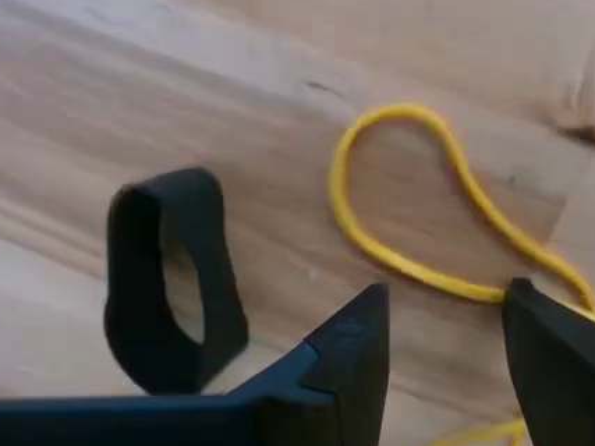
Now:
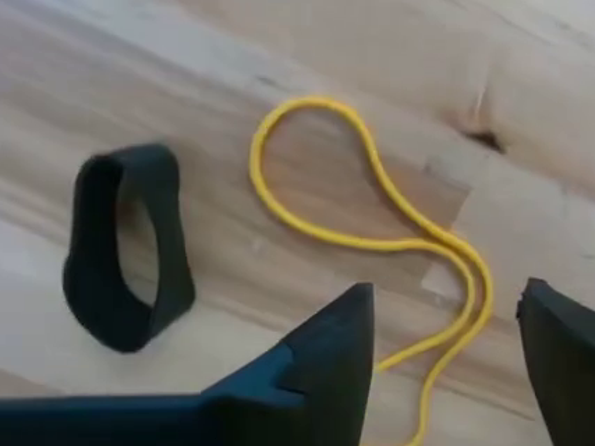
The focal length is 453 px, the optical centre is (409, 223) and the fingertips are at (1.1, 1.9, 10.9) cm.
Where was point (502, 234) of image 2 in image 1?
out of view
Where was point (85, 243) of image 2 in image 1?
[123, 280]
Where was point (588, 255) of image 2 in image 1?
out of view
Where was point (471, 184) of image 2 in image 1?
[568, 194]
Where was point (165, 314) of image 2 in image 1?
[217, 353]
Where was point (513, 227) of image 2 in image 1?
out of view
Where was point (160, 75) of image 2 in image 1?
[196, 89]
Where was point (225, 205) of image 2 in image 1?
[273, 230]
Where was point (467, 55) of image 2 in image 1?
[561, 33]
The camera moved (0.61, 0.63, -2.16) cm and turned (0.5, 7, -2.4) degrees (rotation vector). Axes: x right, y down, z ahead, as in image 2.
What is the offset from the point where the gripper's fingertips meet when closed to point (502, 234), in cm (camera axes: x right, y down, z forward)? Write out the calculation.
Same point in image 1: out of view, so can't triangulate
Depth ~ 13.1 cm
Right of the camera = (x - centre x) * depth / focal length = (502 - 409) * 13.1 / 453 = 2.7 cm
Down from the camera = (y - centre y) * depth / focal length = (234 - 223) * 13.1 / 453 = 0.3 cm
Offset = (right, down, depth) - fingertips = (2.7, 0.3, 13.1) - (1.1, 1.9, 10.9) = (1.6, -1.6, 2.2) cm
Would closing now pinch that exact spot? no
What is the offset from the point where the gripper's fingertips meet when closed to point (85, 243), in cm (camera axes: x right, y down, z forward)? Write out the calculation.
Same point in image 1: (123, 280)
Lens distortion: small
Without the rotation = (123, 280) rotated by (-0.5, -7, 2.4) degrees = (36, 275)
Shift in x = 36 - 85 = -49 px
Pixels from centre = 36 - 409 = -373 px
Depth = (focal length * move right - pixels from centre * move ahead) / shift = (453 * 0.61 - (-373) * (-2.16)) / (-49) = (276.33 - 805.68) / (-49) = -529.35 / (-49) = 10.8 cm
Right of the camera = (x - centre x) * depth / focal length = (85 - 409) * 10.8 / 453 = -7.7 cm
Down from the camera = (y - centre y) * depth / focal length = (243 - 223) * 10.8 / 453 = 0.5 cm
Offset = (right, down, depth) - fingertips = (-7.7, 0.5, 10.8) - (1.1, 1.9, 10.9) = (-8.8, -1.4, -0.1) cm
Would closing now pinch that exact spot? no
